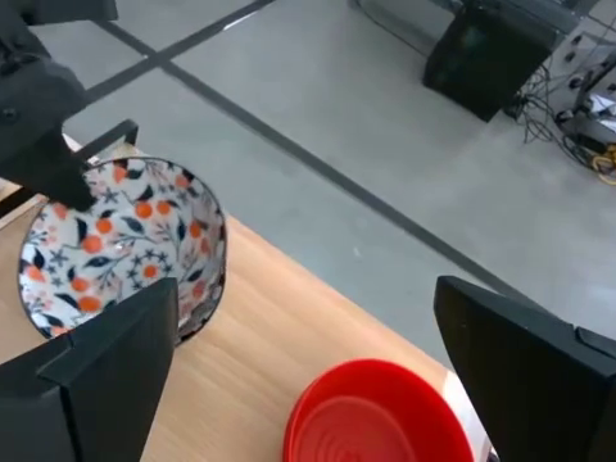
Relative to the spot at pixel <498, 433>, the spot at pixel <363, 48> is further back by 251.3 cm.
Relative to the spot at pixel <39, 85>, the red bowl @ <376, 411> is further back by 15.8 cm.
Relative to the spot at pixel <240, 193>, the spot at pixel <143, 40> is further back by 34.7 cm.
